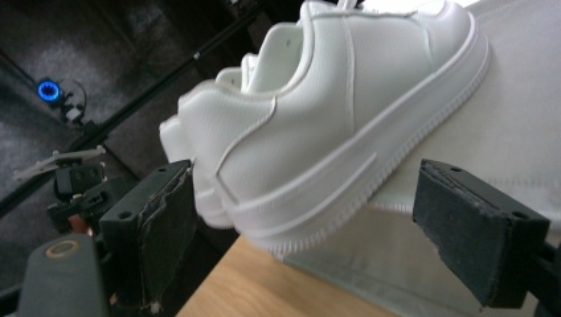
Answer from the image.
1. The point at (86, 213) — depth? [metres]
Roughly 0.31 metres from the viewpoint.
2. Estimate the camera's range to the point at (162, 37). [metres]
Depth: 1.27 metres.
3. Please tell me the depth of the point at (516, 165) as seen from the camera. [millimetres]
Approximately 140 millimetres.
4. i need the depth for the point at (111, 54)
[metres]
Roughly 1.17 metres from the viewpoint.
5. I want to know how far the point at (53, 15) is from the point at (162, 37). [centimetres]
approx 38 centimetres
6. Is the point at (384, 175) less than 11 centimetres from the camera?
No
